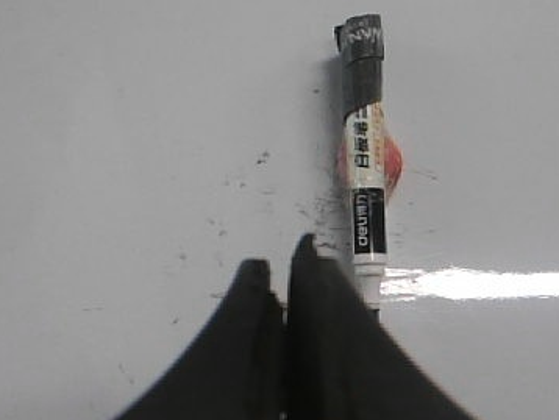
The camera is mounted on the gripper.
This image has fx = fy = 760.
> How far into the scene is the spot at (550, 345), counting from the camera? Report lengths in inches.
It's roughly 13.3 in from the lens.
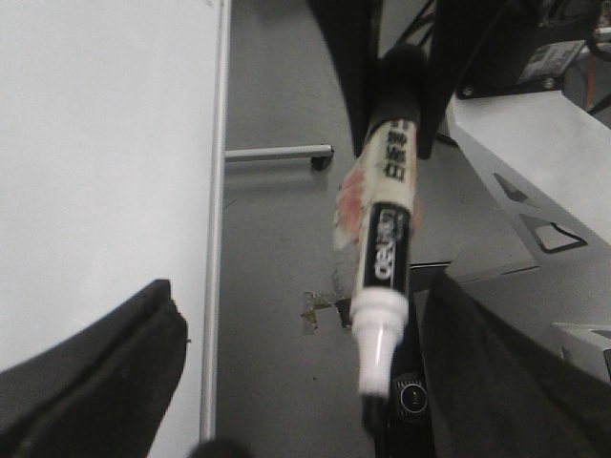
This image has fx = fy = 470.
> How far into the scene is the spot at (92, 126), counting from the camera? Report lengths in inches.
It's roughly 15.1 in from the lens.
